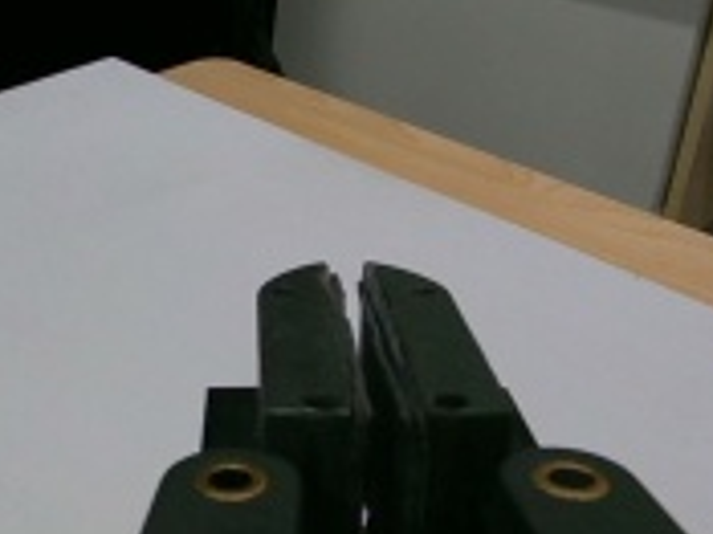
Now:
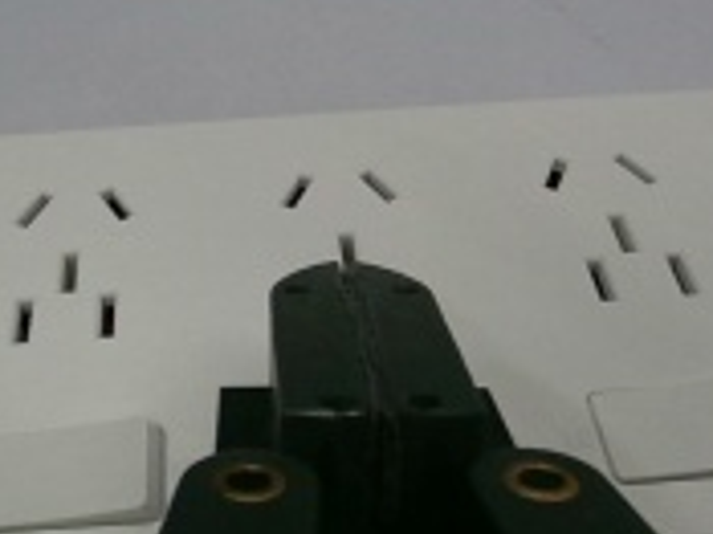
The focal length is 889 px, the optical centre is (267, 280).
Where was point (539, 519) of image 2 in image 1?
on the gripper
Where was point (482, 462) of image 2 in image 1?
on the gripper
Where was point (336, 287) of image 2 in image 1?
on the gripper
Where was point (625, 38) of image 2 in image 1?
hidden
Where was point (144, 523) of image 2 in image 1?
out of view
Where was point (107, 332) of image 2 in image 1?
out of view
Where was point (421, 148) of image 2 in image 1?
out of view
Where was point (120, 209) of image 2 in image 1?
out of view
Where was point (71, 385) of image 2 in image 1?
out of view
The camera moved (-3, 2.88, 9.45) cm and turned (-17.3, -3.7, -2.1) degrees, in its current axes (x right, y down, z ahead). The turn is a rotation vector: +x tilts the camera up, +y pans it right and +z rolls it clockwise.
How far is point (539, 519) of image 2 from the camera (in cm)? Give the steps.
In image 1: it moves with the camera, so can't triangulate
Depth by eye ≈ 6.6 cm
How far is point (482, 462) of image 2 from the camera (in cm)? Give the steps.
In image 1: it moves with the camera, so can't triangulate
Depth by eye ≈ 7.4 cm
